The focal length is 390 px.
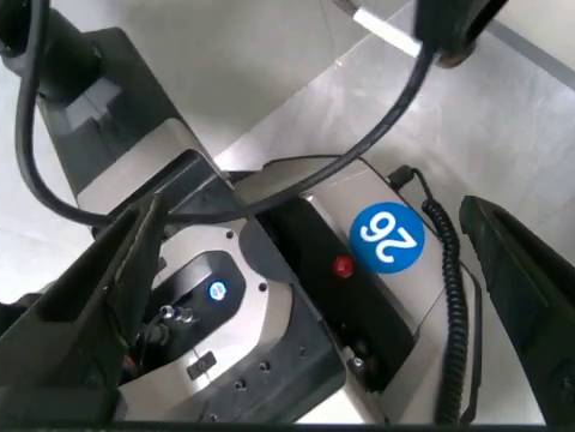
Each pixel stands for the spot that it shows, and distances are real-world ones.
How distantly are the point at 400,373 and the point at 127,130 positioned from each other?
1.851 ft

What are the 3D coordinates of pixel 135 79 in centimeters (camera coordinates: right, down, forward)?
(-23.5, -21.1, 60.8)

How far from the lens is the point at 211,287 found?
0.461 m

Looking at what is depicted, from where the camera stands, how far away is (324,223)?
0.724 metres

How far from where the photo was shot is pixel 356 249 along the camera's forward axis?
695 millimetres

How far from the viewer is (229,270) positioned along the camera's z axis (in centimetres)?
46.3

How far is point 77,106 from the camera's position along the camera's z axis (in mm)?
607

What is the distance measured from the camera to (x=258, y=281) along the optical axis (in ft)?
1.454

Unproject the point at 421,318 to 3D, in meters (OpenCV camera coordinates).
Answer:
(0.220, 0.169, 0.644)

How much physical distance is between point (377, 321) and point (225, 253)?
0.316m

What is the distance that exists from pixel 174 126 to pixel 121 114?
0.315 ft

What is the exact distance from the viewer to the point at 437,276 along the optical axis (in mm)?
655

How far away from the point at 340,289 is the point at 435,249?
0.176 metres

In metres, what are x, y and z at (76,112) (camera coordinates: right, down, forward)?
(-0.329, -0.161, 0.609)

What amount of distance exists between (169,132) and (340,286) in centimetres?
37.3

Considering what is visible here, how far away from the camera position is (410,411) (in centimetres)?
62.0

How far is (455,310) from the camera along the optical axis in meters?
0.620
